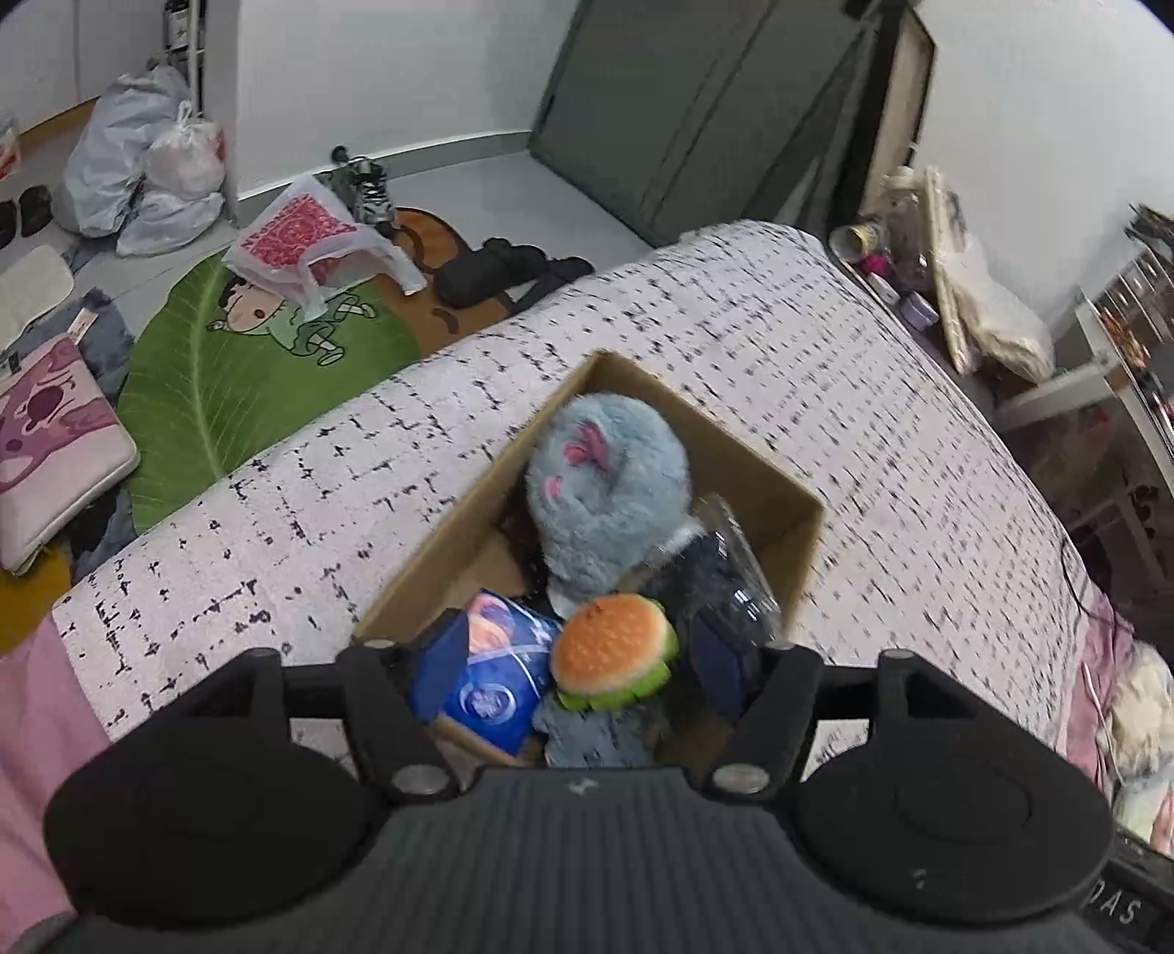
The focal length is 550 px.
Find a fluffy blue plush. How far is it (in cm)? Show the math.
Pixel: (609, 494)
Opposite edges: (587, 395), (628, 568)
Size in the image = √((628 − 587)² + (568 − 395)²) = 178 px
True size ≈ 9.0 cm
Depth = focal length × true size / size in the image = 550 × 9.0 / 178 = 27.8 cm
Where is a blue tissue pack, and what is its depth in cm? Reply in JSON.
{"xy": [503, 684], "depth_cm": 25.0}
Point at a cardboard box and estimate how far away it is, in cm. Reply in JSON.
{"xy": [719, 468], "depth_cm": 30.3}
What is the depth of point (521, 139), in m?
1.410
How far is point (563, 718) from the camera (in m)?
0.250
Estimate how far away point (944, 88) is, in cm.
68.5
